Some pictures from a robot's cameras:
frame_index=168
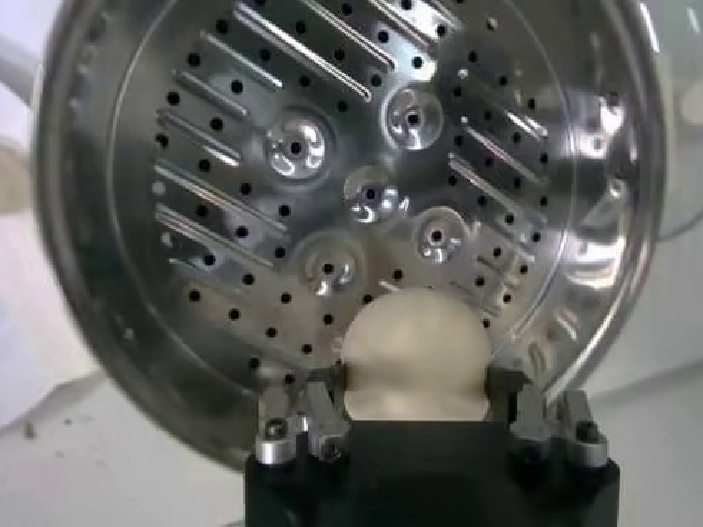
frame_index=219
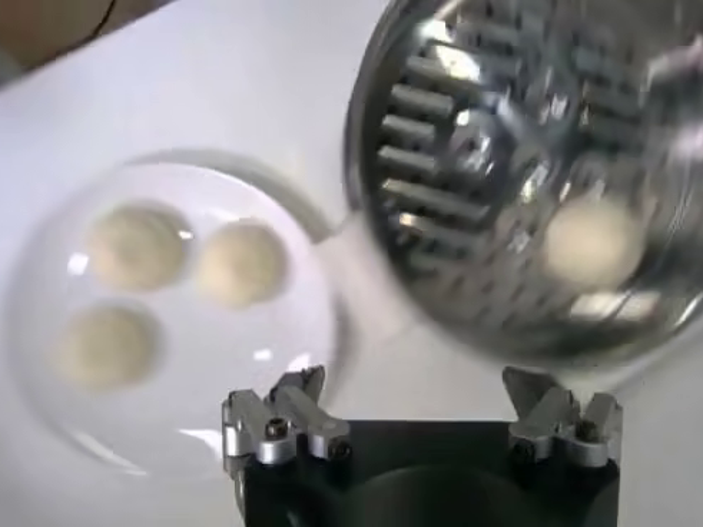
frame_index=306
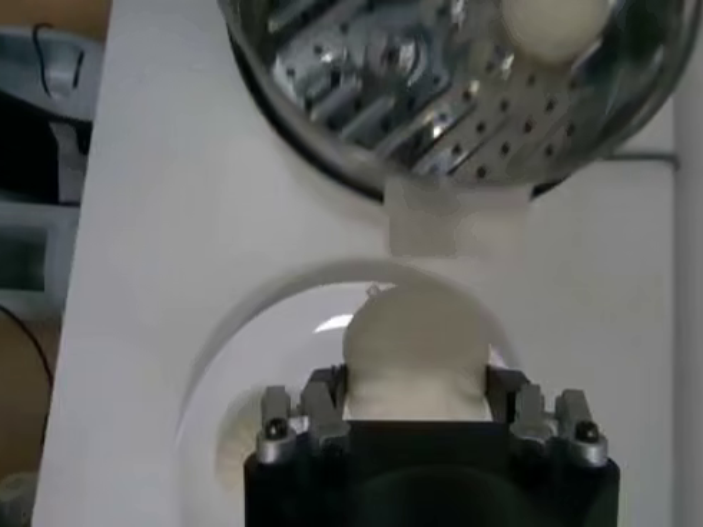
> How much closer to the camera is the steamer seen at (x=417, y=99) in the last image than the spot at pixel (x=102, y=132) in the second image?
15.7 centimetres
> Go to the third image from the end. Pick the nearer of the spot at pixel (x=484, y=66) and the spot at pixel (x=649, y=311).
the spot at pixel (x=484, y=66)
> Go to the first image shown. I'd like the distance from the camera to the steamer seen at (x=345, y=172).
~27.6 centimetres
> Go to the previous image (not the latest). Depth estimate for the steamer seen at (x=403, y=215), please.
~36.1 centimetres
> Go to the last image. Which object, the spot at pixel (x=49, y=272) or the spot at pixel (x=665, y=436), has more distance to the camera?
the spot at pixel (x=49, y=272)
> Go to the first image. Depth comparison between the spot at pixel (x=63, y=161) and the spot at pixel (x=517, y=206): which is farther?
the spot at pixel (x=517, y=206)
